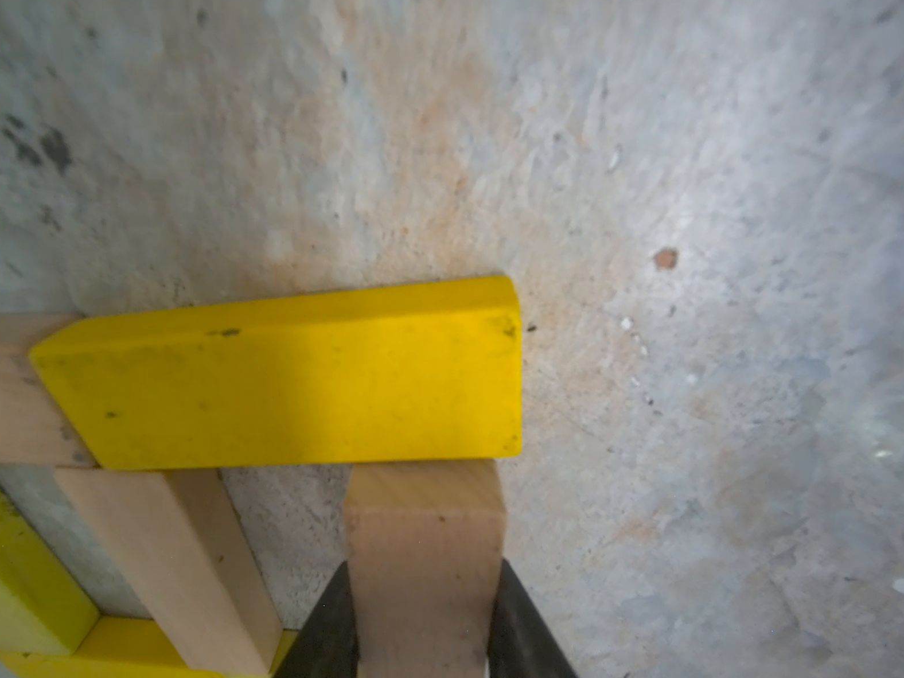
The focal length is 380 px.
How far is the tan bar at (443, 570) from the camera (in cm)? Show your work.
Real size ≈ 3.0 cm
Edges: (349, 570), (501, 570)
Size in pixels = 501 − 349 = 152 px
Distance from the camera = focal length × real size / size in pixels = 380 × 3.0 / 152 = 7.5 cm
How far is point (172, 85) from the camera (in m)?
0.057
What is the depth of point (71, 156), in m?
0.062
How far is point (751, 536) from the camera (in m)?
0.094
